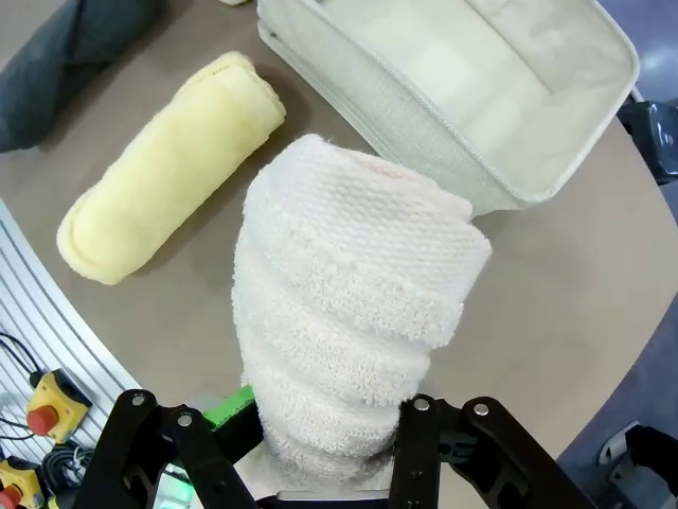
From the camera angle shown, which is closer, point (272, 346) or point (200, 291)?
point (272, 346)

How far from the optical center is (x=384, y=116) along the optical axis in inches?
10.56

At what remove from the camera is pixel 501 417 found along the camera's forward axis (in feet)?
0.33

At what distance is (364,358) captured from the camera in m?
0.10

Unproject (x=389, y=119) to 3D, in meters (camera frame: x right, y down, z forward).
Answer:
(0.036, -0.105, 0.266)

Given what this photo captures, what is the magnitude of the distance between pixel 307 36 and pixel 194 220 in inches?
7.31

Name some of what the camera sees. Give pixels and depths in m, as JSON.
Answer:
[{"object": "yellow emergency-stop box", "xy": [49, 407], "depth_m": 0.399}]

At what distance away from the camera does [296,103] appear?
33.3 cm

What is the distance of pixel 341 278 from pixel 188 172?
22.2 centimetres

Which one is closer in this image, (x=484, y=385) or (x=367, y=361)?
(x=367, y=361)

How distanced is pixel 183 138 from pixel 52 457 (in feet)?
1.90

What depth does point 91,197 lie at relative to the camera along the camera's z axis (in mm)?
255

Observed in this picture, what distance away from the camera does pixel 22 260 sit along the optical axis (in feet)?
1.48

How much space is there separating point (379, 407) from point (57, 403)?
532mm

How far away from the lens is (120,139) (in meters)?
0.32

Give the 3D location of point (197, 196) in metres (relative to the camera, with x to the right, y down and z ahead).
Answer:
(-0.112, -0.052, 0.287)

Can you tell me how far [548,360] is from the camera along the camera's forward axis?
370 millimetres

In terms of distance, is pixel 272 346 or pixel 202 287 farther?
pixel 202 287
